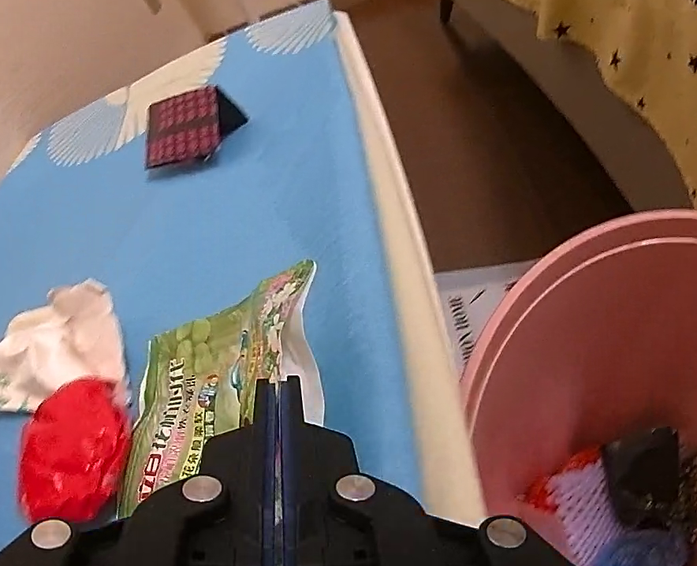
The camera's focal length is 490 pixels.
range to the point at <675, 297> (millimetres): 246
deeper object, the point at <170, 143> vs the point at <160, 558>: point at <170, 143>
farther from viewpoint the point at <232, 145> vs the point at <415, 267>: point at <232, 145>
